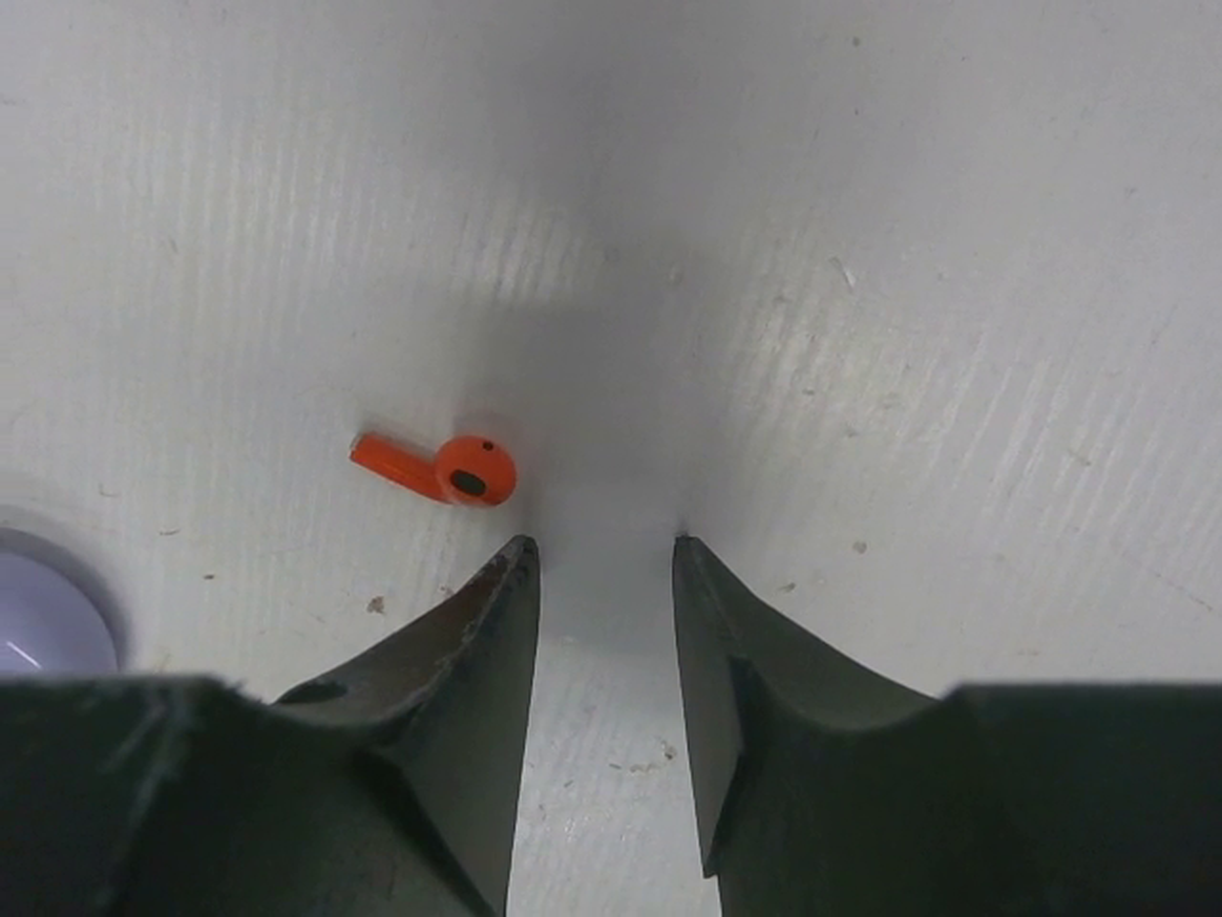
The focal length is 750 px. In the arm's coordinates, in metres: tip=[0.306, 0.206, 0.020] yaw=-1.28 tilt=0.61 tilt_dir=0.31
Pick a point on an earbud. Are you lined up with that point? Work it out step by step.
Earbud: pixel (472, 472)
Spot straight below the gripper: (607, 546)
Error right in the picture ~ -0.025 m
Error up in the picture ~ 0.017 m
Picture right, in the arm's axes = (cos(yaw), sin(yaw)) = (cos(-1.28), sin(-1.28)) = (0.287, -0.958)
Picture up, in the arm's axes = (-sin(yaw), cos(yaw)) = (0.958, 0.287)
Move = error right * picture right + error up * picture up = -0.025 * (0.287, -0.958) + 0.017 * (0.958, 0.287) = (0.009, 0.029) m
New position = tip + move = (0.306, 0.206) + (0.009, 0.029) = (0.315, 0.235) m
Length of the move = sqrt(0.009**2 + 0.029**2) = 0.030 m
Lined up (within 0.02 m)? 0.030 >= 0.02, so no
